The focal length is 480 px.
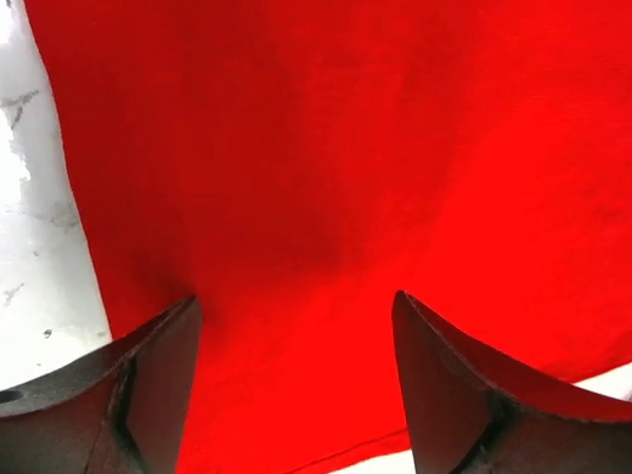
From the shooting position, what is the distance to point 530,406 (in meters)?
0.066

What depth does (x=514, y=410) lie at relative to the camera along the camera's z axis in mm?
65

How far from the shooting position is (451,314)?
7.85 inches

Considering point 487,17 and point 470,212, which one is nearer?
point 487,17

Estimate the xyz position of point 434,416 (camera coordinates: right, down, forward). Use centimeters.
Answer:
(2.6, 3.9, 10.3)

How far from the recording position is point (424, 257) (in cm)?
17.6

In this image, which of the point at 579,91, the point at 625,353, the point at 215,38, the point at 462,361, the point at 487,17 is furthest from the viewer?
the point at 625,353

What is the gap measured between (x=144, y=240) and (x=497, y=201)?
12.3cm

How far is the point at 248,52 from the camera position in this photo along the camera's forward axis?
11.8 centimetres

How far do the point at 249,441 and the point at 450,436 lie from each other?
123 millimetres

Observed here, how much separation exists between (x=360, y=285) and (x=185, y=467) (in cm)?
10.3

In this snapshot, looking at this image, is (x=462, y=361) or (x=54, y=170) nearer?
(x=462, y=361)

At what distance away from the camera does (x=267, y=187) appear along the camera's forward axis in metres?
0.139

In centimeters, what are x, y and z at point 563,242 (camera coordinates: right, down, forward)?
(10.3, 0.2, 20.0)

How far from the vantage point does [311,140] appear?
137 millimetres

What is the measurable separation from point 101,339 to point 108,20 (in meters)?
0.092

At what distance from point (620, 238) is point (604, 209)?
2.4 cm

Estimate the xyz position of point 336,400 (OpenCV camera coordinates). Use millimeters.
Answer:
(8, 69, 200)

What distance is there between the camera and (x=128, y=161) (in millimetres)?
120

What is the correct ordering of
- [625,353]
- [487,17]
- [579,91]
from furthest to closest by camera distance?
[625,353], [579,91], [487,17]

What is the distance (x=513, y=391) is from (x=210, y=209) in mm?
92

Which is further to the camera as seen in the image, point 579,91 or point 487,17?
point 579,91

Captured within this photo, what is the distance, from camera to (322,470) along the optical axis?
22.2 cm
